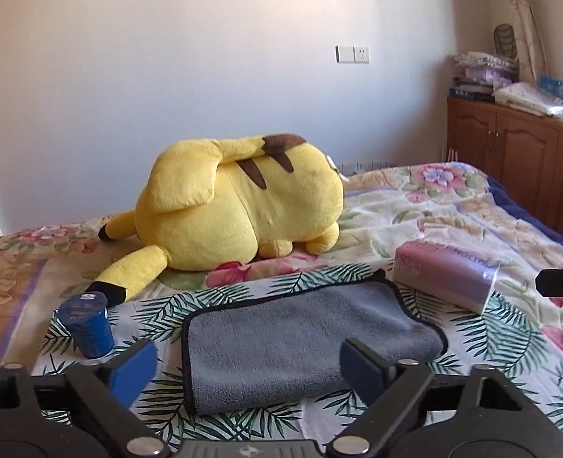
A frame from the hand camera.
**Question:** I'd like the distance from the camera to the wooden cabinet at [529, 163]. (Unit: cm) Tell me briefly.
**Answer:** 122.5 cm from the camera.

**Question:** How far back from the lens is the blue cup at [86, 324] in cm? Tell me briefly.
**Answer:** Close to 34.5 cm.

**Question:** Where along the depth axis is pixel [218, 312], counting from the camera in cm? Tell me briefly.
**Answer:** Depth: 44.2 cm.

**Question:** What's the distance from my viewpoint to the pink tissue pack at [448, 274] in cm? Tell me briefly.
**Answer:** 44.0 cm from the camera.

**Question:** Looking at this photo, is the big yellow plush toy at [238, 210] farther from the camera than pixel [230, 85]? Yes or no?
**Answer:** No

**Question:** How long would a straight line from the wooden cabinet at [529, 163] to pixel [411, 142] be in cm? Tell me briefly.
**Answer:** They're about 67.1 cm apart.

